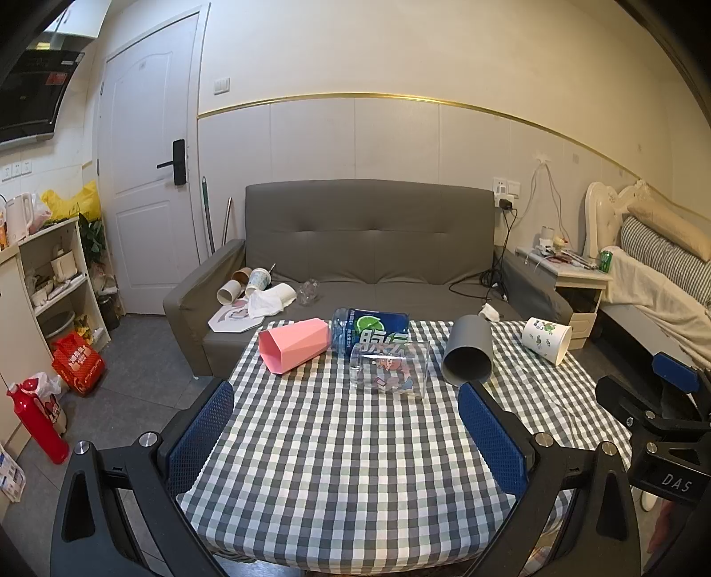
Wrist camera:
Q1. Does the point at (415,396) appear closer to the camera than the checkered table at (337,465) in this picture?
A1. no

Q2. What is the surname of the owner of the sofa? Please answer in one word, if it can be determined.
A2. Indeterminable.

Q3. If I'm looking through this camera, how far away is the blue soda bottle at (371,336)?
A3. The camera is 37.4 centimetres from the blue soda bottle at (371,336).

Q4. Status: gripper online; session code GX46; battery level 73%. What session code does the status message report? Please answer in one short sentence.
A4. The reported session code is GX46.

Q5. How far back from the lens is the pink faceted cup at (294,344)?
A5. Somewhere near 35.7 centimetres.

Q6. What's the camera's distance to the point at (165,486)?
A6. Its depth is about 4.7 centimetres.

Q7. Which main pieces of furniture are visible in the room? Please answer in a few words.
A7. Sofa, table, nightstand, bed and shelving unit.

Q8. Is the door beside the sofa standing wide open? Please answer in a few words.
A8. No, it is closed.

